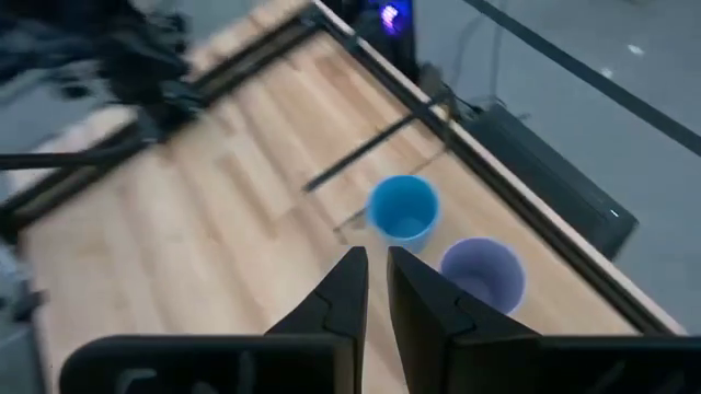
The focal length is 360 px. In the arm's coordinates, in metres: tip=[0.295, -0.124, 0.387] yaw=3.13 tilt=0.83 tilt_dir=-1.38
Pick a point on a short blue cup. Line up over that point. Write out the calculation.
Short blue cup: pixel (402, 203)
Where the gripper would land: (422, 345)
Offset right in the image ≈ -0.008 m
Offset up in the image ≈ 0.157 m
Image right, in the arm's axes = (cos(yaw), sin(yaw)) = (cos(3.13), sin(3.13)) = (-1.000, 0.012)
Image up, in the arm's axes = (-sin(yaw), cos(yaw)) = (-0.012, -1.000)
Move = offset right × image right + offset up × image up = -0.008 × (-1.000, 0.012) + 0.157 × (-0.012, -1.000) = (0.006, -0.157) m
Target = tip + move = (0.295, -0.124) + (0.006, -0.157) = (0.301, -0.281) m
Distance to move = √(0.006² + (-0.157)²) = 0.157 m
Already lined up (within 0.02 m)? 0.157 ≥ 0.02, so no
